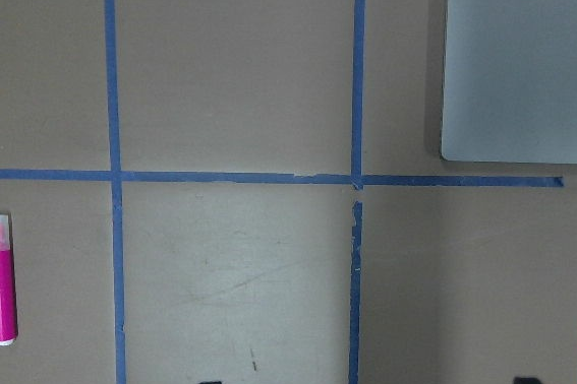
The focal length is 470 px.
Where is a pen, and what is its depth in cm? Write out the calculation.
Location: (5, 280)
Edge pixels: (9, 218), (9, 344)
Size in pixels = 344 − 218 = 126 px
Real size ≈ 13.1 cm
Distance = focal length × real size / size in pixels = 470 × 13.1 / 126 = 48.9 cm
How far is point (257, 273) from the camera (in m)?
0.479
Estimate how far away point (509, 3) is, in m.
0.442
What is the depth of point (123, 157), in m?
0.465
